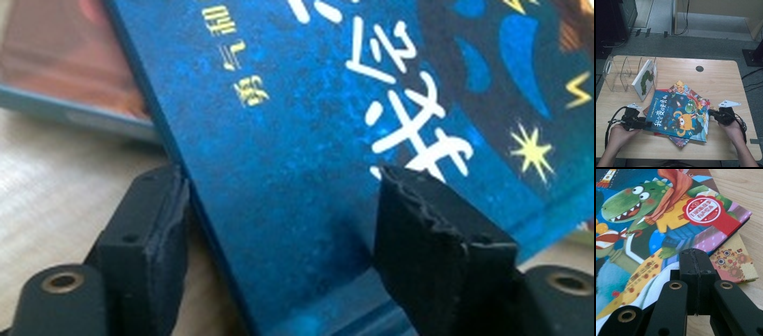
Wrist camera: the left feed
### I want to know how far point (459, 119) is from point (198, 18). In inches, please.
3 inches

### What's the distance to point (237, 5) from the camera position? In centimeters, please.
10 centimeters

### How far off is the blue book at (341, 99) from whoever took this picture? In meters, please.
0.11 meters

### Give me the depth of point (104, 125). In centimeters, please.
10 centimeters

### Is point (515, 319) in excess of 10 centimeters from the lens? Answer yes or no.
no

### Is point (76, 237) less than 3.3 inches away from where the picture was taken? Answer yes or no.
no

